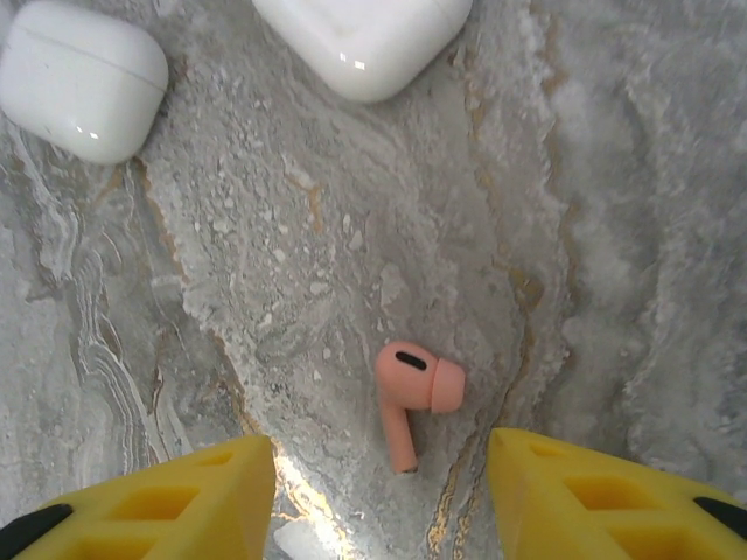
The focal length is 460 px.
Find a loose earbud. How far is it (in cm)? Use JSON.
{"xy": [410, 391], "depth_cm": 10.6}
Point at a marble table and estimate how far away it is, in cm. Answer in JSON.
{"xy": [292, 258], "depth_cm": 13.1}
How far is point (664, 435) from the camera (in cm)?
9.9
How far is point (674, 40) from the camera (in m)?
0.103
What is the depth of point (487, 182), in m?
0.115
